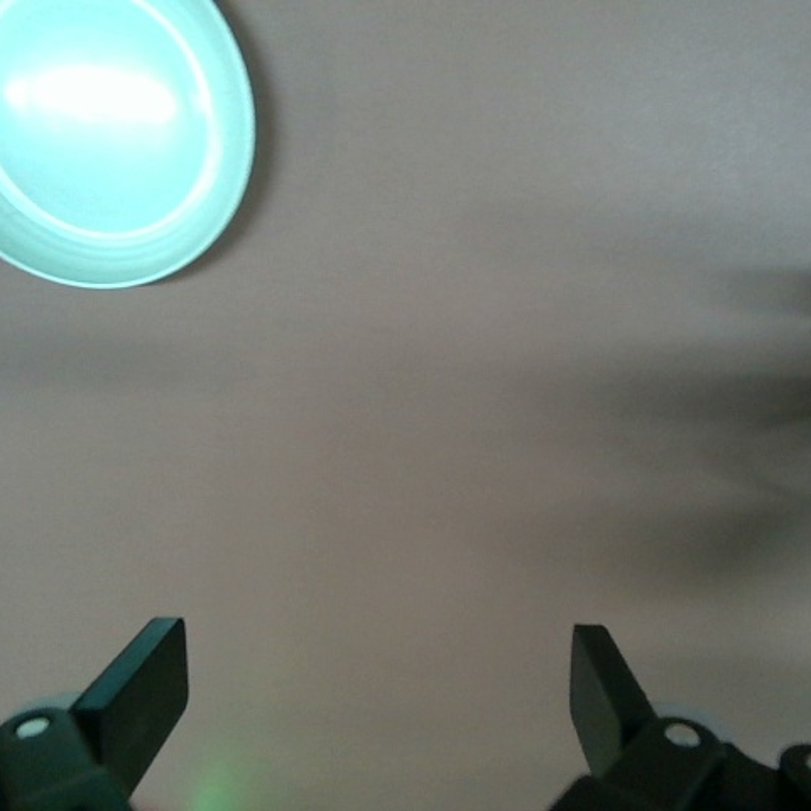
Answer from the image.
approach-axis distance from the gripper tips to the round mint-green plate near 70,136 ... 24.3 cm
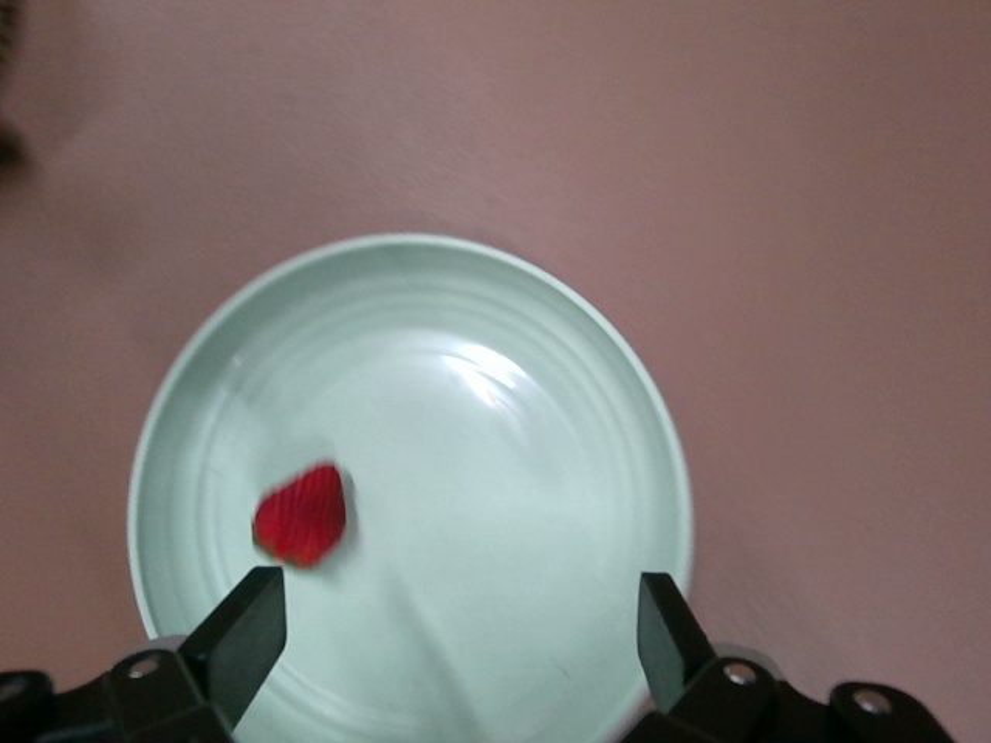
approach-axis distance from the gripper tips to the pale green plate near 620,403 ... 5.5 cm
